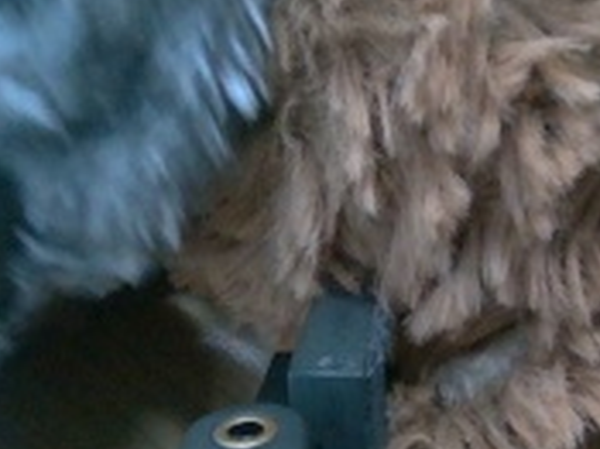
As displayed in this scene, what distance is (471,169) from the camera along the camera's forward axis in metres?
0.072

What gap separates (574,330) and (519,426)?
1.2 centimetres

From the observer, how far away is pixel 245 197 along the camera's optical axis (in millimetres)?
87

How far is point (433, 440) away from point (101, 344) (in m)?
0.105

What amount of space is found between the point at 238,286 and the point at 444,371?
2.7 centimetres

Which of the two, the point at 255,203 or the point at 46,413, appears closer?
the point at 255,203

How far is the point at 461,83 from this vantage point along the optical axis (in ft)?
0.250

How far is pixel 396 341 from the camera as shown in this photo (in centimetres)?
8.0

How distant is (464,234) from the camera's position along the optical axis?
0.237ft

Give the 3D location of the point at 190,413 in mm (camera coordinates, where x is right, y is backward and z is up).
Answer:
(-20, -147, -36)

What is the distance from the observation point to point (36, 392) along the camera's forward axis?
0.532 ft

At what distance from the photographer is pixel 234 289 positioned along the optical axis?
0.091m

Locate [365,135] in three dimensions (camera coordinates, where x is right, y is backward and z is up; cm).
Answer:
(0.7, -8.2, 1.0)

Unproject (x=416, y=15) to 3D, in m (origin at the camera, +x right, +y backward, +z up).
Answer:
(0.012, -0.076, 0.021)

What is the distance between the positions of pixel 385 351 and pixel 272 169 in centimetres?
2.8

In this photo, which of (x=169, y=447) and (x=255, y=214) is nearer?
(x=255, y=214)

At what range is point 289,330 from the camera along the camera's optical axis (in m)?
0.088

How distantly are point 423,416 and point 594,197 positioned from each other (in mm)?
30

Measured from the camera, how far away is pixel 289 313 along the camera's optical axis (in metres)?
0.086

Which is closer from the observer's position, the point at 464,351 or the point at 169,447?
the point at 464,351
